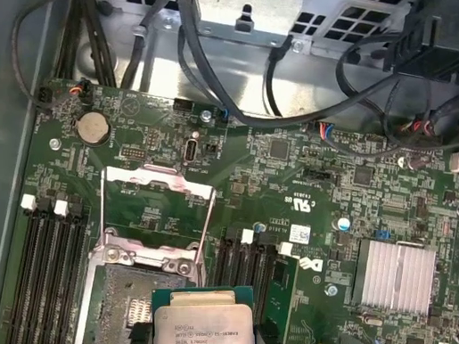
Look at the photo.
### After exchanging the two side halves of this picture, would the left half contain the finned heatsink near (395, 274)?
yes

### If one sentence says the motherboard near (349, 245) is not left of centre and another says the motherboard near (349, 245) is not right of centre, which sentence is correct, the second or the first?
the first

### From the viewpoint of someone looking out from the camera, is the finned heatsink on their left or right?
right

